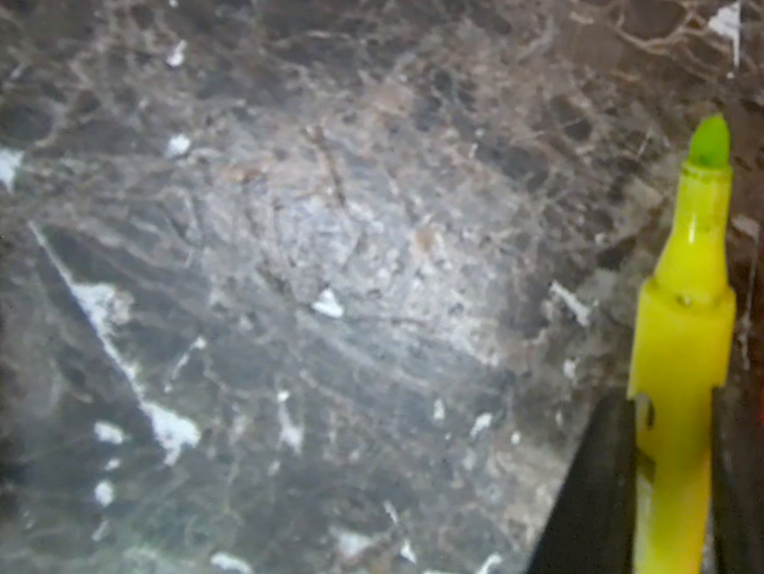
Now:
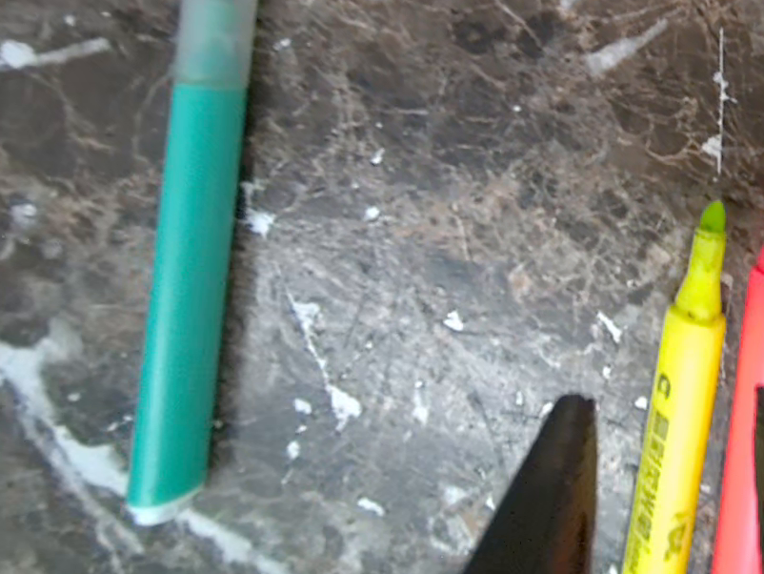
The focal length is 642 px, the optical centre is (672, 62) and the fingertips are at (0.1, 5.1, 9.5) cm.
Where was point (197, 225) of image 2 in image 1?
out of view
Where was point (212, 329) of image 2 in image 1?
out of view
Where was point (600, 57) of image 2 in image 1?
out of view
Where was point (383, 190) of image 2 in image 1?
[192, 107]
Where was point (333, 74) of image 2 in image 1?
out of view
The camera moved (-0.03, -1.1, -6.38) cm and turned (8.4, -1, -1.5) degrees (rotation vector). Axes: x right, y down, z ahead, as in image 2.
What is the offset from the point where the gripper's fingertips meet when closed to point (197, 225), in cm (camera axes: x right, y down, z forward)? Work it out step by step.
Same point in image 1: out of view, so can't triangulate
Estimated depth ≈ 15.3 cm
Right of the camera ≈ -11.4 cm
Down from the camera ≈ 3.6 cm
Offset = (right, down, depth) - fingertips = (-11.4, 3.6, 15.3) - (0.1, 5.1, 9.5) = (-11.5, -1.5, 5.8) cm
Would the fingertips close on that exact spot? no
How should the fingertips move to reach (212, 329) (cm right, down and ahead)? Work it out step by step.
Same point in image 1: out of view, so can't triangulate
Estimated depth ≈ 15.6 cm
Right of the camera ≈ -11.2 cm
Down from the camera ≈ 6.1 cm
Offset = (right, down, depth) - fingertips = (-11.2, 6.1, 15.6) - (0.1, 5.1, 9.5) = (-11.3, 1.0, 6.1) cm
Would the fingertips close on that exact spot? no
